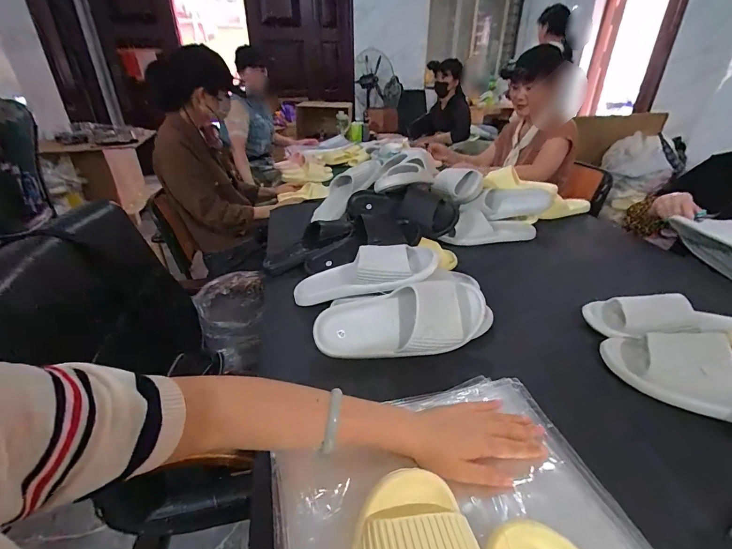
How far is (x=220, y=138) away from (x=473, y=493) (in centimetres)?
231.4

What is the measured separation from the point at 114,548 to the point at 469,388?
47.31 inches

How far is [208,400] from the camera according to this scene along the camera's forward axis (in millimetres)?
353

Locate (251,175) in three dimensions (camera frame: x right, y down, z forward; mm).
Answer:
(-736, -636, 2335)

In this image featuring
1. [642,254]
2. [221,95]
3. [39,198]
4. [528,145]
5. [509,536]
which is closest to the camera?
[509,536]

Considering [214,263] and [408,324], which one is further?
[214,263]

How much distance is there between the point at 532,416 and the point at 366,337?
251 mm

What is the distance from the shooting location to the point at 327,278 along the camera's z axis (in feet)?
2.319

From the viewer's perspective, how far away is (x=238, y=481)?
29.80 inches

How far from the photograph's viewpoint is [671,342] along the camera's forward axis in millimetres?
530

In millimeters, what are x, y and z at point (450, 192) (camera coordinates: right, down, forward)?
(253, -248, 1089)

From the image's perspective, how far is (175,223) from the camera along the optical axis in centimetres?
137.3

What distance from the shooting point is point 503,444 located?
1.366 ft

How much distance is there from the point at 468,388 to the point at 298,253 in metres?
0.523

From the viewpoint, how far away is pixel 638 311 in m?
0.634

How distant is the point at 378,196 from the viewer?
950 mm

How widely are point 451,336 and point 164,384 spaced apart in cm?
38.7

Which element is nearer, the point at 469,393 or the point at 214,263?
the point at 469,393

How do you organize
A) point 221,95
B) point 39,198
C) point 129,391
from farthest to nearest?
1. point 39,198
2. point 221,95
3. point 129,391

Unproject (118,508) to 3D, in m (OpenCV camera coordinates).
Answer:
(-0.479, 0.452, 0.699)

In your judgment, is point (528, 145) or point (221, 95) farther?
point (528, 145)

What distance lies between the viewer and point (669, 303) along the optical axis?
612mm

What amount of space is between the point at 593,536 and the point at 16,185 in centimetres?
285.8
